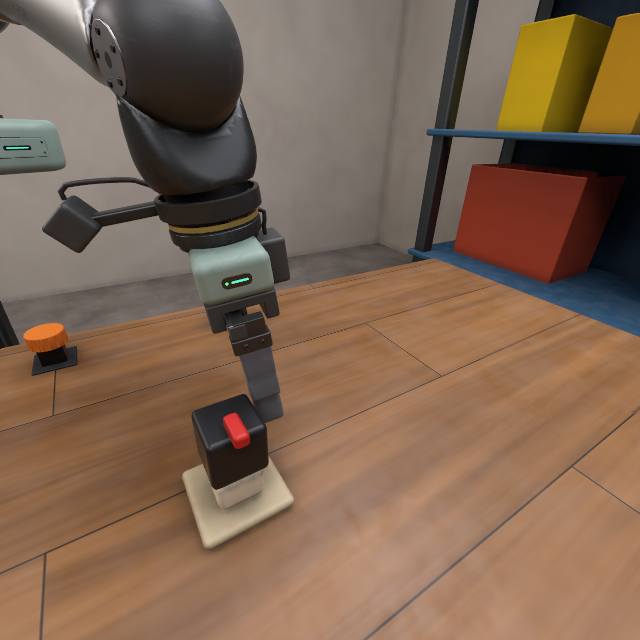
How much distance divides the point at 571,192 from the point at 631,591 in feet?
4.348

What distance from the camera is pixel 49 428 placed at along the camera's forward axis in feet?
1.028

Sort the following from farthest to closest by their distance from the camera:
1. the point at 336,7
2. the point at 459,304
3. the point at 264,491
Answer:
the point at 336,7 > the point at 459,304 > the point at 264,491

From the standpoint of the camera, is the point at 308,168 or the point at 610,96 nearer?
the point at 610,96

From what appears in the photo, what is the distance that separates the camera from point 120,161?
81.19 inches

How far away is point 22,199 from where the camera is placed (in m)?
1.905

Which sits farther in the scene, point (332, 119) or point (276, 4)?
point (332, 119)

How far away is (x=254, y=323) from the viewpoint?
22.2 cm

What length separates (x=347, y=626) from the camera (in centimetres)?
19.6

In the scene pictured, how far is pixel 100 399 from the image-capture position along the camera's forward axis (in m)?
0.348

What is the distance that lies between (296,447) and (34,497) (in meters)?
0.195

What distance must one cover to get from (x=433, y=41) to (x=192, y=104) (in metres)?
3.022

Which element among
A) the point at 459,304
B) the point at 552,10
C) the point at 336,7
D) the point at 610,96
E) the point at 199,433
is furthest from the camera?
the point at 336,7

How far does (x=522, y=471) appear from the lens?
29.0 cm

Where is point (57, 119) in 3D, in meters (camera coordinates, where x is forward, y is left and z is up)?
(1.844, 1.382, 1.055)

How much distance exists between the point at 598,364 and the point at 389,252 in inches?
110.84

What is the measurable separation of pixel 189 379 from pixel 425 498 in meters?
0.259

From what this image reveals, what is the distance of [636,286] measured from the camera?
52.43 inches

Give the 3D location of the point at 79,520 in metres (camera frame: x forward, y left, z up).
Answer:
(0.242, 0.166, -0.139)

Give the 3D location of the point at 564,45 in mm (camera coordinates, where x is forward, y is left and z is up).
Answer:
(1125, -785, 881)

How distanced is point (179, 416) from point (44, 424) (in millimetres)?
117

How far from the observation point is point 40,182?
1.915 metres

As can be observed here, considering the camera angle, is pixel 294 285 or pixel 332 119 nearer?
pixel 294 285
